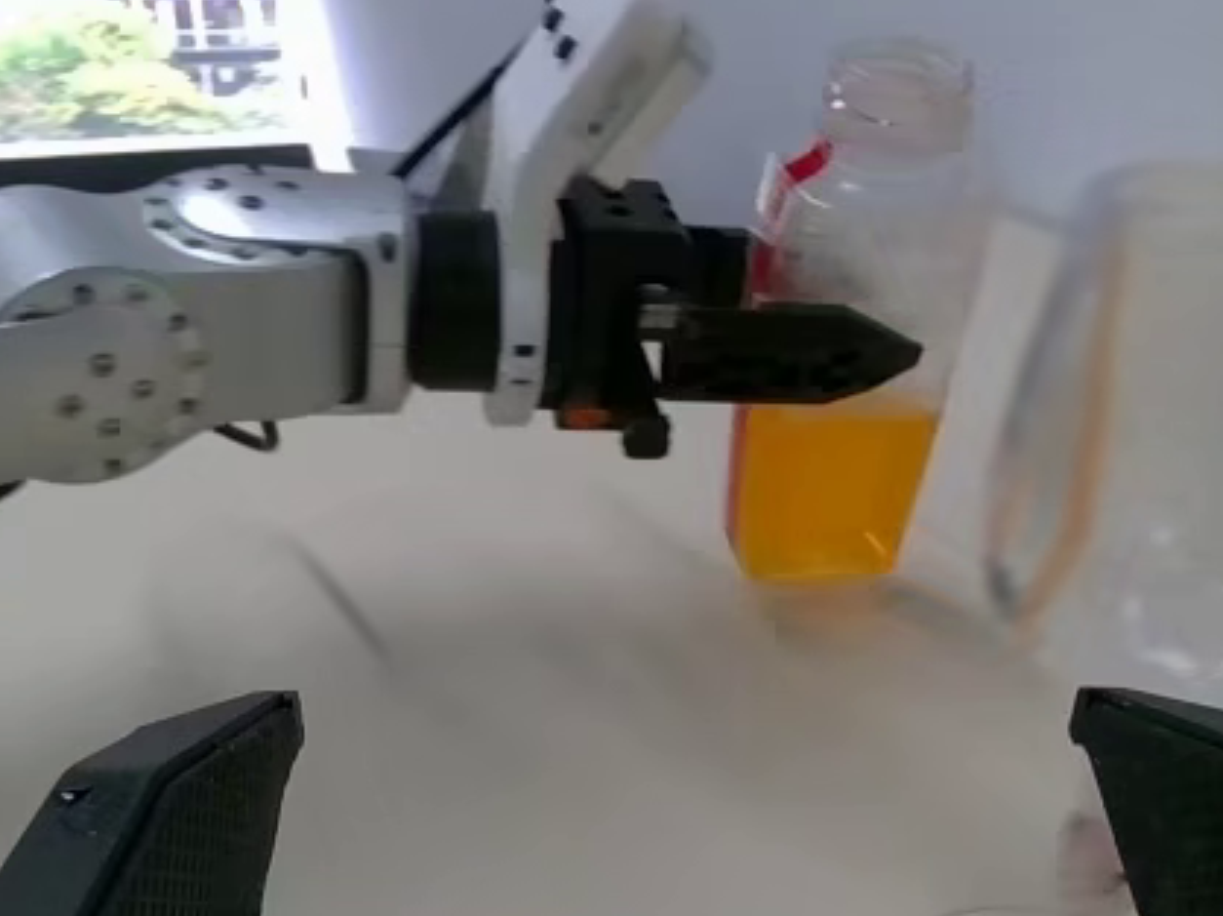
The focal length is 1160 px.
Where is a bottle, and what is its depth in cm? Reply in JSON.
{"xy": [876, 218], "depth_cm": 31.5}
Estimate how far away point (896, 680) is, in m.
0.34
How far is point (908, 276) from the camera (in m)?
0.32
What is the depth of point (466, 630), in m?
0.37
